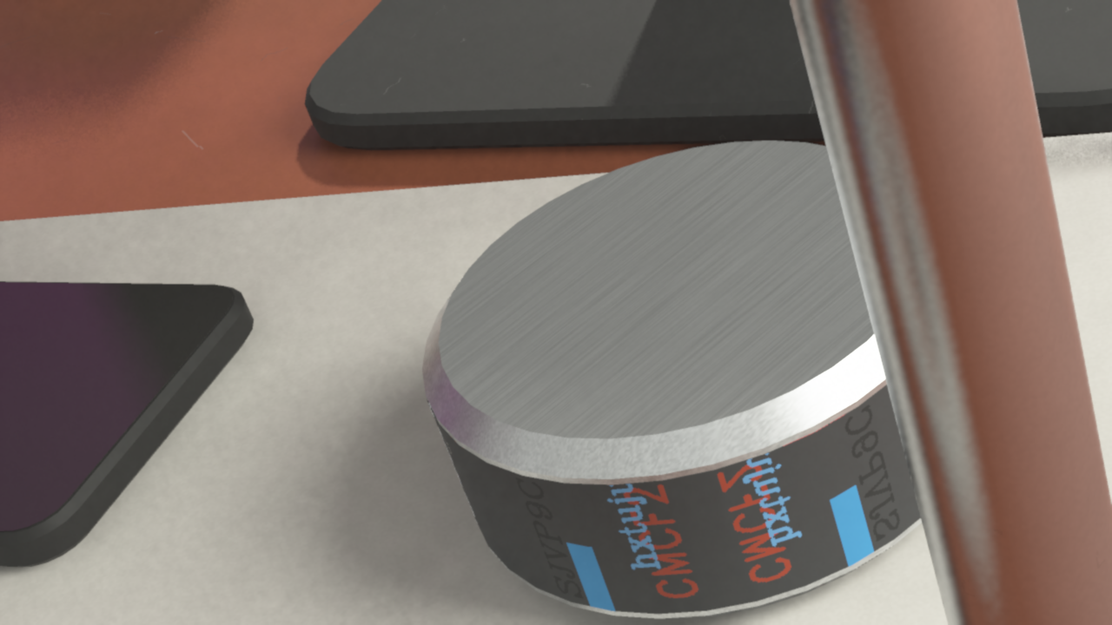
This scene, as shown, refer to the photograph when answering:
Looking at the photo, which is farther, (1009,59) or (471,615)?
(471,615)

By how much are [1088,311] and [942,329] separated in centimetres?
14.9

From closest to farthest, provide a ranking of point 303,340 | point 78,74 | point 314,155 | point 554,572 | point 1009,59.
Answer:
point 1009,59 < point 554,572 < point 303,340 < point 314,155 < point 78,74

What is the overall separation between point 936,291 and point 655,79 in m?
0.258

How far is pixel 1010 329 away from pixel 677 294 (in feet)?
0.386

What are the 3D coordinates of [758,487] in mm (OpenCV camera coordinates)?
(28, 24, 290)

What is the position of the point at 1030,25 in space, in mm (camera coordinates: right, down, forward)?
(96, -58, 424)

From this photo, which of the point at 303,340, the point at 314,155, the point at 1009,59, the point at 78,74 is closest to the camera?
the point at 1009,59

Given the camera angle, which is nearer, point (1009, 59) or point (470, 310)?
point (1009, 59)

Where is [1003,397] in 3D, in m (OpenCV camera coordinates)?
(0.044, 0.008, 0.206)

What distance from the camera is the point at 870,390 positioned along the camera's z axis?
29.1cm

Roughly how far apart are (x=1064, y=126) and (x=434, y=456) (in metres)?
0.139

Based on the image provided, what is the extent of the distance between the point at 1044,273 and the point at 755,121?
233 mm

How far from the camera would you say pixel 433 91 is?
479 millimetres

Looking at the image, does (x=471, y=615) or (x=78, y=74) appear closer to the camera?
(x=471, y=615)

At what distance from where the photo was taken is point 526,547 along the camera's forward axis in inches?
12.28

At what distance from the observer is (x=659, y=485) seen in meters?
0.290

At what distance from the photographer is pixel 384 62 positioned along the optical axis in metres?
0.500

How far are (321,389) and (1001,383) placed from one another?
205mm

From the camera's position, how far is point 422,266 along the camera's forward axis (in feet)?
1.365

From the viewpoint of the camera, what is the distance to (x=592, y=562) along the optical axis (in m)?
0.303

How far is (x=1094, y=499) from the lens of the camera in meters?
0.218

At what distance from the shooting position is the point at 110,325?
416 millimetres
